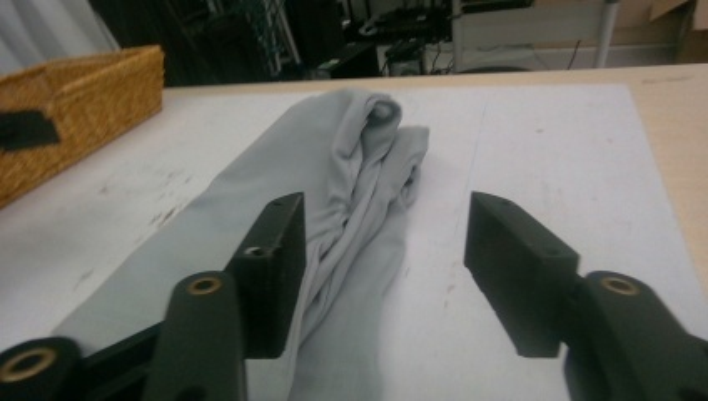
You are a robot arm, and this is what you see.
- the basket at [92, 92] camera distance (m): 0.452
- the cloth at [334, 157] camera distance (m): 0.248
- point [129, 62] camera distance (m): 0.482
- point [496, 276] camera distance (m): 0.086
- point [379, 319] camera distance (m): 0.199
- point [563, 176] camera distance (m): 0.263
